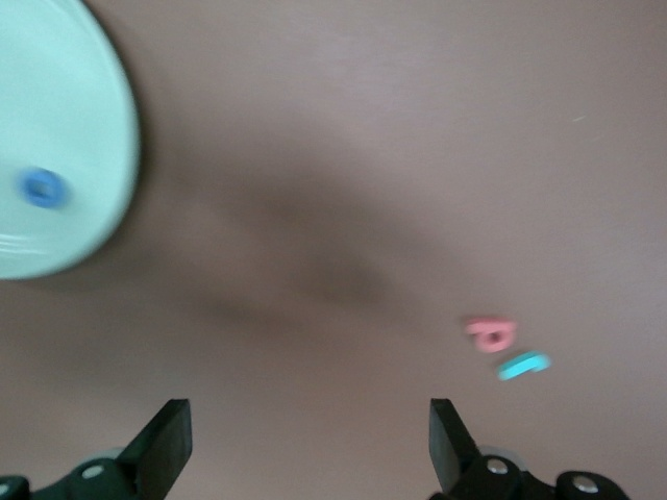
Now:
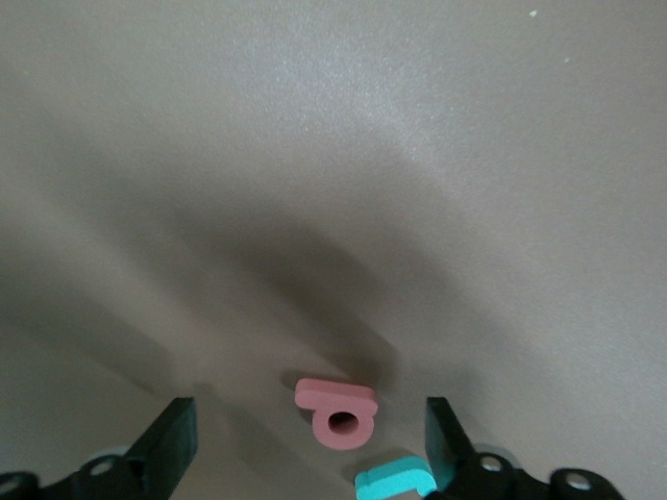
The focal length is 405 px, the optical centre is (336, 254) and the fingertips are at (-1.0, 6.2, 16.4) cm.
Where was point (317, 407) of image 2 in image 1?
[481, 331]
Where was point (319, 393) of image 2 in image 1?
[481, 323]
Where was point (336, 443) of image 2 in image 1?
[492, 348]
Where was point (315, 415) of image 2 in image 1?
[478, 336]
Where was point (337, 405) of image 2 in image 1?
[491, 328]
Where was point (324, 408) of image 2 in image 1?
[485, 331]
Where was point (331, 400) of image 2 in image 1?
[488, 326]
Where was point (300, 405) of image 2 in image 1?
[468, 332]
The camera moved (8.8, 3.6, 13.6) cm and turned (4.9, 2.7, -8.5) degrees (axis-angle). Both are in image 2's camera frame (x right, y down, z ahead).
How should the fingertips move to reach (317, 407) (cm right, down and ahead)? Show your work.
Match in image 1: (481, 331)
Lens distortion: small
Corrected for the turn = (481, 331) rotated by (-4.9, -2.7, 8.5) degrees = (447, 386)
Disparity in x = 447 - 317 = 130 px
Pixels from centre = 447 - 336 = 111 px
Depth = (focal length * move right - pixels from centre * move ahead) / disparity = (405 * 8.8 - 111 * 13.6) / 130 = (3564 - 1509.6) / 130 = 2054.4 / 130 = 15.8 cm
Right of the camera = (x - centre x) * depth / focal length = (317 - 336) * 15.8 / 405 = -0.7 cm
Down from the camera = (y - centre y) * depth / focal length = (407 - 254) * 15.8 / 405 = 6.0 cm
Offset = (right, down, depth) - fingertips = (-0.7, 6.0, 15.8) - (-1.0, 6.2, 16.4) = (0.3, -0.2, -0.6) cm
Between the fingers? yes
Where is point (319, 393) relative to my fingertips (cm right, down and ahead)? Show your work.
Match in image 1: (481, 323)
Lens distortion: small
Corrected for the turn = (481, 323) rotated by (-4.9, -2.7, 8.5) degrees = (448, 377)
Disparity in x = 448 - 319 = 129 px
Pixels from centre = 448 - 336 = 112 px
Depth = (focal length * move right - pixels from centre * move ahead) / disparity = (405 * 8.8 - 112 * 13.6) / 129 = (3564 - 1523.2) / 129 = 2040.8 / 129 = 15.8 cm
Right of the camera = (x - centre x) * depth / focal length = (319 - 336) * 15.8 / 405 = -0.7 cm
Down from the camera = (y - centre y) * depth / focal length = (393 - 254) * 15.8 / 405 = 5.4 cm
Offset = (right, down, depth) - fingertips = (-0.7, 5.4, 15.8) - (-1.0, 6.2, 16.4) = (0.3, -0.8, -0.6) cm
Between the fingers? yes
